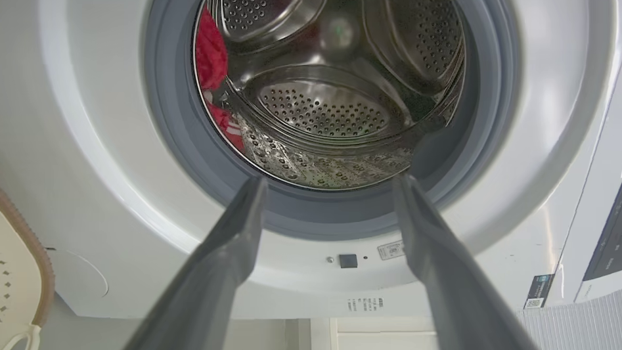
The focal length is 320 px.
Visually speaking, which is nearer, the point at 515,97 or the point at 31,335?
the point at 515,97

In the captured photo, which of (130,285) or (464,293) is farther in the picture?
(130,285)

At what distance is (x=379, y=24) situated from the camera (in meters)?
0.598

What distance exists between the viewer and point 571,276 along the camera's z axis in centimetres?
37.3

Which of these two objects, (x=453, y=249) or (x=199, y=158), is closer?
(x=453, y=249)

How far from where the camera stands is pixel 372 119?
2.398ft

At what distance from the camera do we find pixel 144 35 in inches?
11.71

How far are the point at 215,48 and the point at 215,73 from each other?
0.103 feet

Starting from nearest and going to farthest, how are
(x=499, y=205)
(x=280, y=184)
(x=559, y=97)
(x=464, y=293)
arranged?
(x=464, y=293) → (x=559, y=97) → (x=499, y=205) → (x=280, y=184)

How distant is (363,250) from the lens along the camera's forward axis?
0.409m

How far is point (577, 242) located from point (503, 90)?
0.211 m

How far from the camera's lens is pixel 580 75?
0.256 meters

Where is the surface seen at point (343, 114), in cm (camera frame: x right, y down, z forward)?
(7.4, -13.7, 73.1)

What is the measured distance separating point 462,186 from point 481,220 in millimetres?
54

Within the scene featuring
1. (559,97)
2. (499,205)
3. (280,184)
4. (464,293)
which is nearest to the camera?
(464,293)

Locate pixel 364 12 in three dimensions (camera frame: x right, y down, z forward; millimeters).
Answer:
(98, -304, 591)

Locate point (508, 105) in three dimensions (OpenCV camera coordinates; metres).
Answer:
(0.181, -0.064, 0.283)

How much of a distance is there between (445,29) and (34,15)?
57.2cm

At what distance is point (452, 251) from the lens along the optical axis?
0.074 meters

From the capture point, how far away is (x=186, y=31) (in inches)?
12.41

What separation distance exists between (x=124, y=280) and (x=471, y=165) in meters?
0.472

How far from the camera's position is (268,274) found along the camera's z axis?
0.439 m

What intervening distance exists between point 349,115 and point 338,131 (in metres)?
0.049
